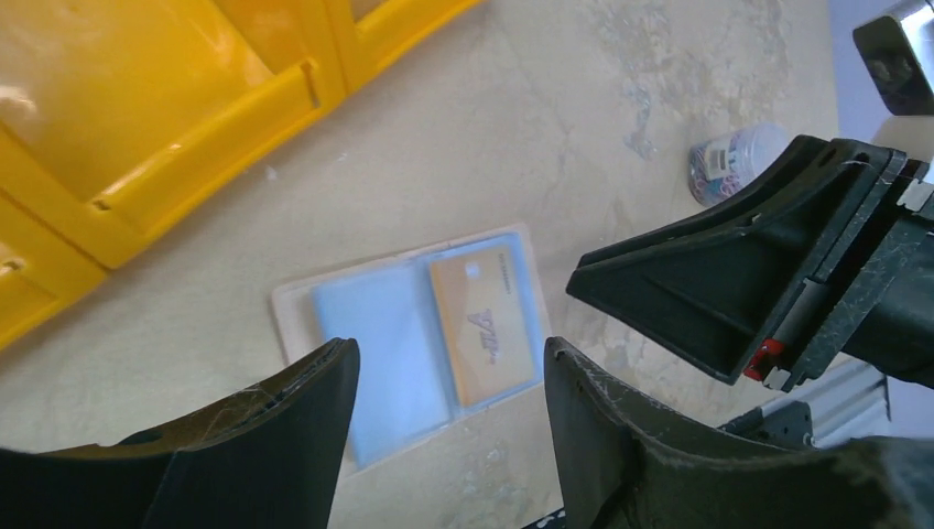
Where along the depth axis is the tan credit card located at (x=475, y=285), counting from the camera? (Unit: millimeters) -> 281 millimeters
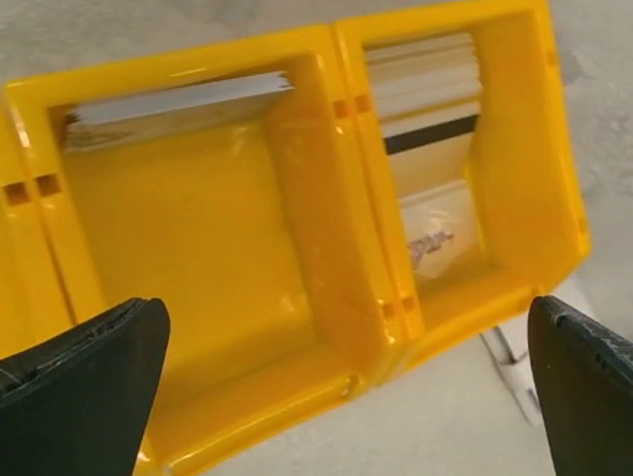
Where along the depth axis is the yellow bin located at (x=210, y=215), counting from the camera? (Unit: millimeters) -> 308 millimeters
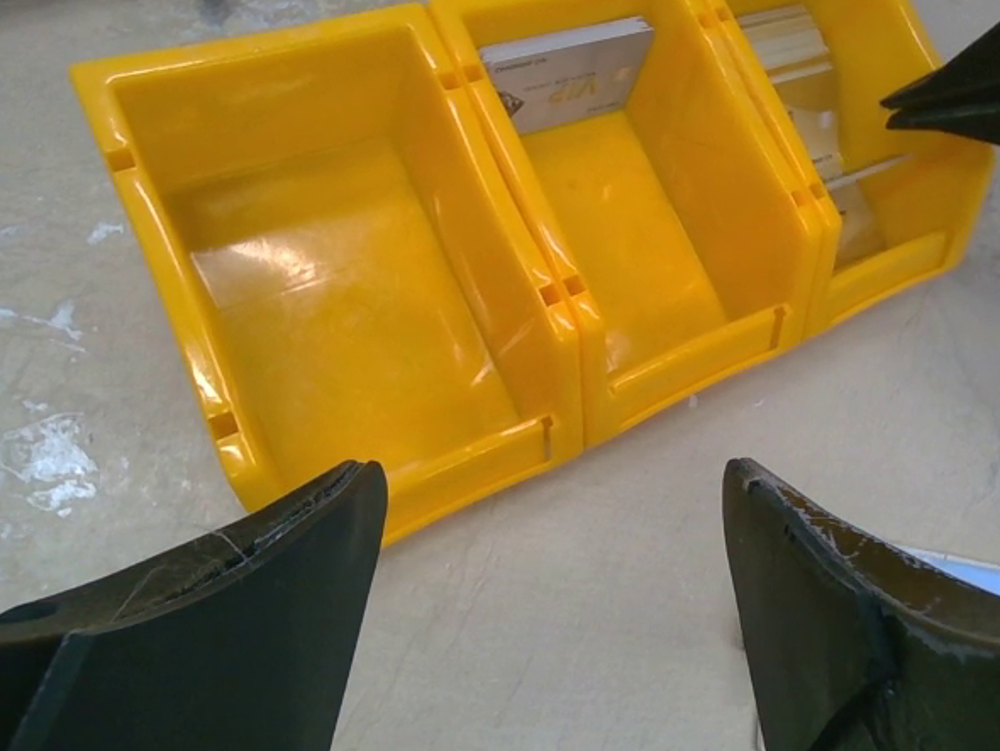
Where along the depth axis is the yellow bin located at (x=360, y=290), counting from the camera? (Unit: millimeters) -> 311 millimeters
